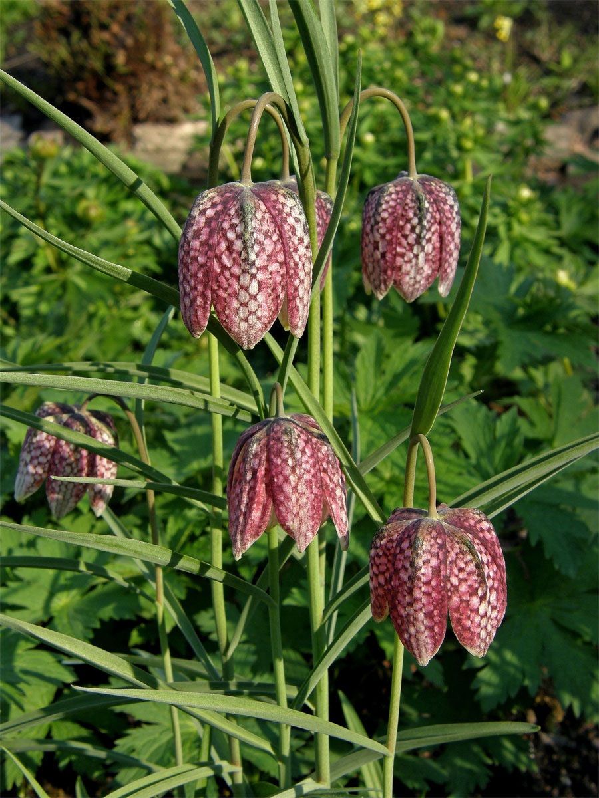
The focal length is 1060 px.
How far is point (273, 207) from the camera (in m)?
0.243
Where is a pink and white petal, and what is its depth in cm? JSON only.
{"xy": [247, 271], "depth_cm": 23.9}
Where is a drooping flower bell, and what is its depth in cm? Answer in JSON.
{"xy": [246, 261], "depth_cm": 23.9}
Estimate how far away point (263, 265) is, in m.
0.240
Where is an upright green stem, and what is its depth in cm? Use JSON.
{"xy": [217, 554], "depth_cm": 30.9}
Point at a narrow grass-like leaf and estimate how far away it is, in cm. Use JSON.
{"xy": [244, 711], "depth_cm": 25.4}
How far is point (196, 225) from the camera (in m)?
0.243
